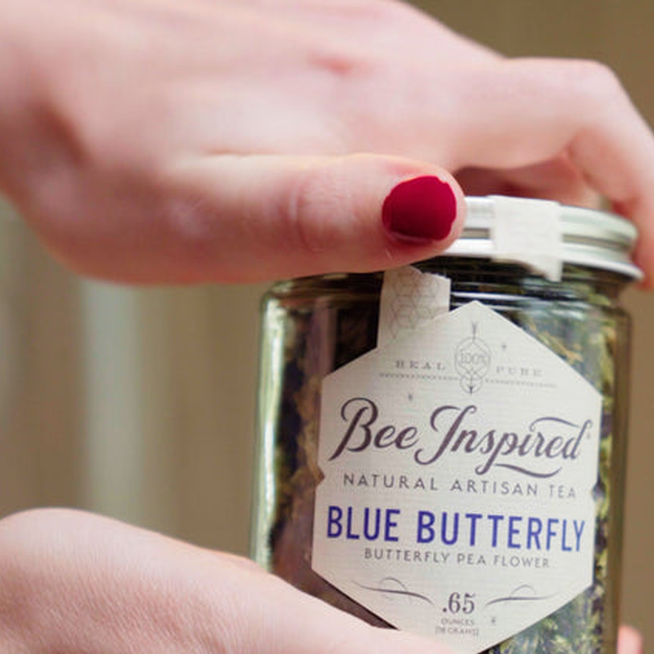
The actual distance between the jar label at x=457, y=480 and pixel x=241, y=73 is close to 0.10 m.
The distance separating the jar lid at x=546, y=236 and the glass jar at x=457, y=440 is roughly 0.04 m.
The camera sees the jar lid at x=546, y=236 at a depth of 0.42 m.
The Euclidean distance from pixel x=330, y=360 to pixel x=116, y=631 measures 0.07 m.
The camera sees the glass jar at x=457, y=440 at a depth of 0.40 m.
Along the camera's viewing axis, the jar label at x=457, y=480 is 0.40 m out.
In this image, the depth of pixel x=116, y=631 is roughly 0.38 m.
